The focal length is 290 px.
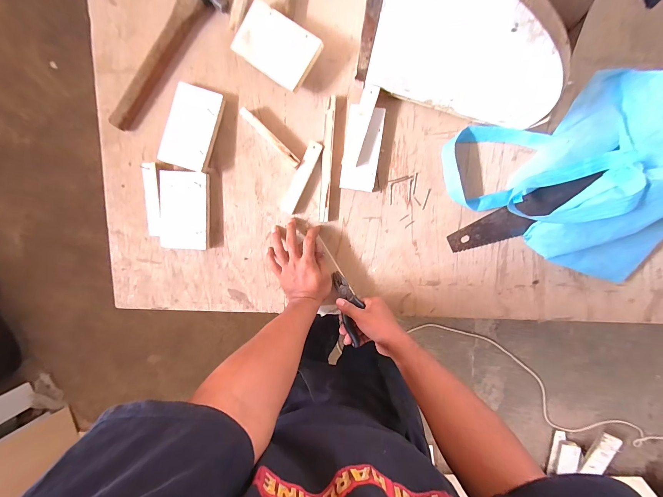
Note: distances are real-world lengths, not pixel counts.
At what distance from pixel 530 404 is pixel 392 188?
4.447 feet

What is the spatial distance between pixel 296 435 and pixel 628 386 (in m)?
1.655

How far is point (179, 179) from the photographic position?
547mm

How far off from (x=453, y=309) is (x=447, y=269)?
8.8 centimetres

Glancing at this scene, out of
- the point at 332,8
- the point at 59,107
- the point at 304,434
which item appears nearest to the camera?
the point at 304,434

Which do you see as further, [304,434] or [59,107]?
[59,107]

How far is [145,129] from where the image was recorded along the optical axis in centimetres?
55.4

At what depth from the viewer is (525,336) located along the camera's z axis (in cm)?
126.0

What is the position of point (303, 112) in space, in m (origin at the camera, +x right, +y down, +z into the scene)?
(-0.053, -0.258, 0.546)

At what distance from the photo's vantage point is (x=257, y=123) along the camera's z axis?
526mm

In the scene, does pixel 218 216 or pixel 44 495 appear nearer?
pixel 44 495

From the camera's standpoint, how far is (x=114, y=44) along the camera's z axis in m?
0.530

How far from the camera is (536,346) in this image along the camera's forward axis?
1.263 meters

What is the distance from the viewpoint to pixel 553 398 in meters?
1.293

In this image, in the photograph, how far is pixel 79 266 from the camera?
4.317ft

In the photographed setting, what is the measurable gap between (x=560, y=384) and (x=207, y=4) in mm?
1789

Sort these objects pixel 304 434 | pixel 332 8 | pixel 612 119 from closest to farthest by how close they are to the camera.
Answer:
pixel 304 434 < pixel 612 119 < pixel 332 8

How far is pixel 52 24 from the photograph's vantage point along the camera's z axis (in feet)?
3.628

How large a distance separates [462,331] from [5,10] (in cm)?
227.3

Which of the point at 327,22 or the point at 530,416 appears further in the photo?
the point at 530,416

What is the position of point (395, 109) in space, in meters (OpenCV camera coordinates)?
(0.120, -0.259, 0.537)

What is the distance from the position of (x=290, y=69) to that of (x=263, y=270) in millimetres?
373

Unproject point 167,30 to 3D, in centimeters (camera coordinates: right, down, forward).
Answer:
(-28.9, -38.2, 50.6)
